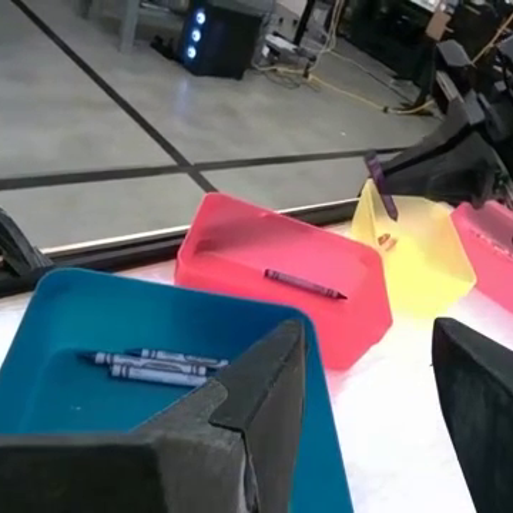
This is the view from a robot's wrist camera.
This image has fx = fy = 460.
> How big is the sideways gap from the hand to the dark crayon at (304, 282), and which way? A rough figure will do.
Left by 3 centimetres
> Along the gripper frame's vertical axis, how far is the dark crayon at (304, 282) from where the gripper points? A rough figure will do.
Down by 13 centimetres
